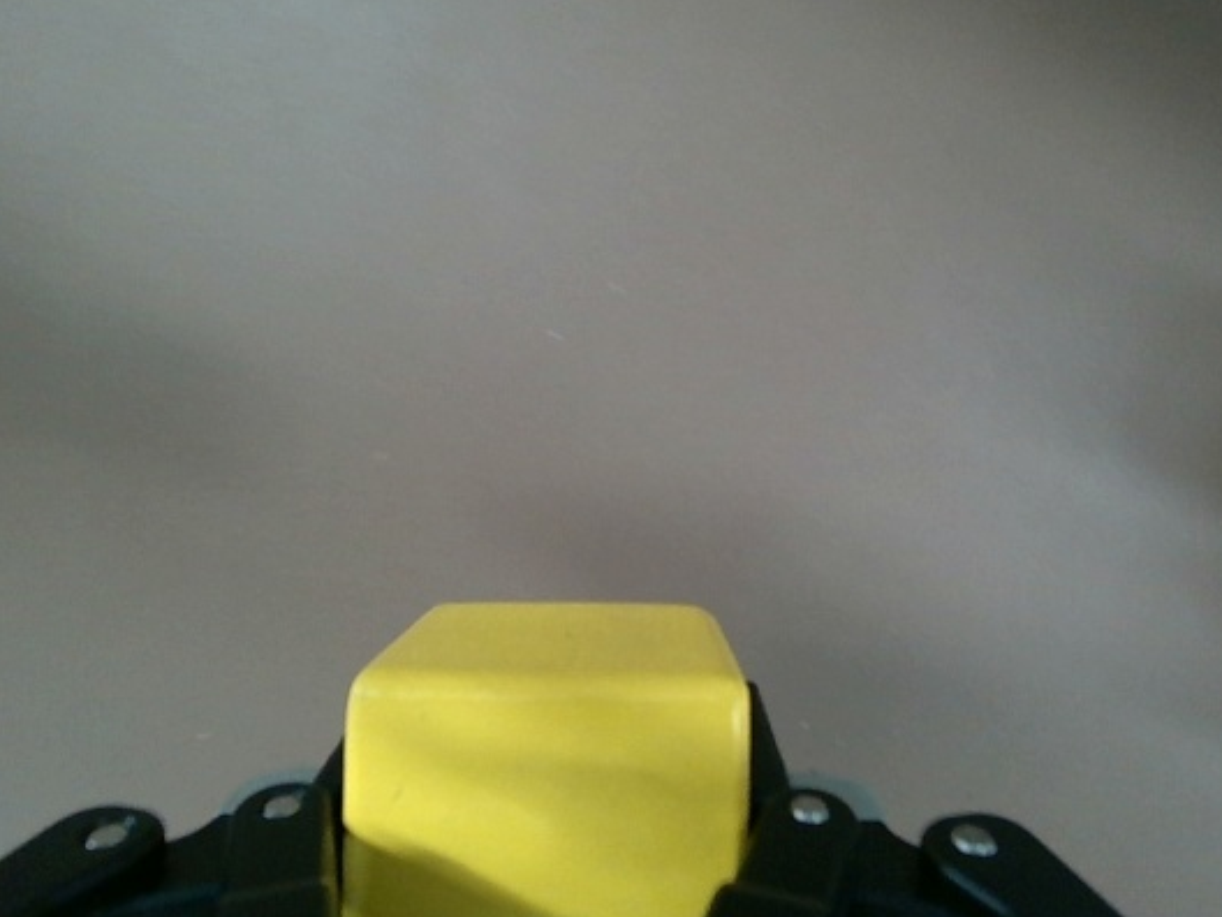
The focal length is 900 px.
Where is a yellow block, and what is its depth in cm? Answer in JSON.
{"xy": [547, 758], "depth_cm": 10.7}
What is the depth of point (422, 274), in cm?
39.1
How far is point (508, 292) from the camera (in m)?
0.394
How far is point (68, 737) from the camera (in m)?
0.411
